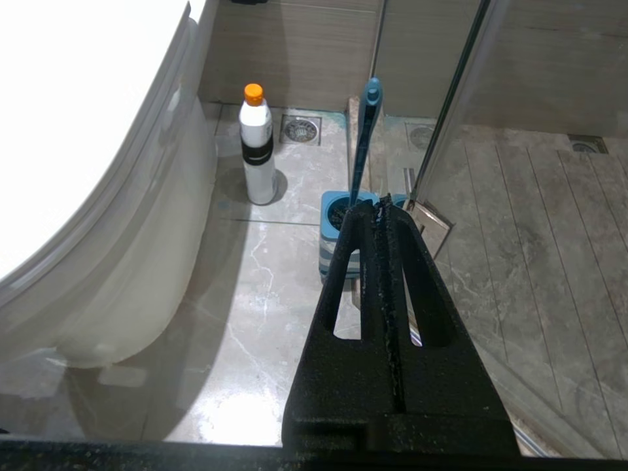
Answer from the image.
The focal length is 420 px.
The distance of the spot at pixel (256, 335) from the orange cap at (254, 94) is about 42.4 cm.
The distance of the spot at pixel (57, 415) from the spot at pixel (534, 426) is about 77.1 cm.
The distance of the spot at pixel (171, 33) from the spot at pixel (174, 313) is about 48.5 cm.
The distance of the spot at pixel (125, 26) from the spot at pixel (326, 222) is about 38.6 cm.
